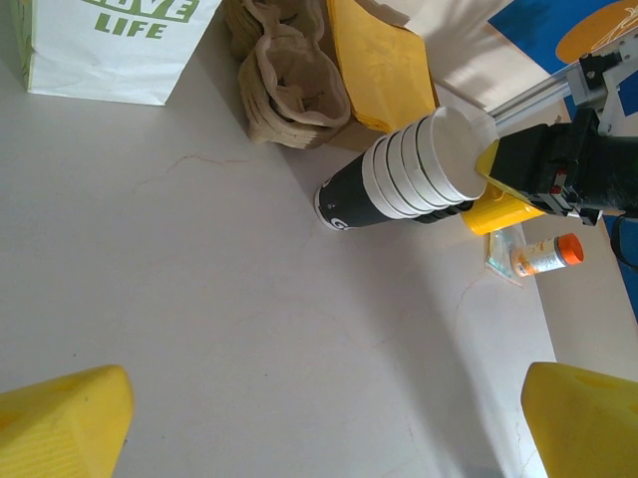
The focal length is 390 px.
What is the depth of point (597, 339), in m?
0.73
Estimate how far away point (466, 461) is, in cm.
49.6
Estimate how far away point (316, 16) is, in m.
0.45
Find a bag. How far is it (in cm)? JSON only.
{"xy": [112, 50], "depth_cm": 28.5}
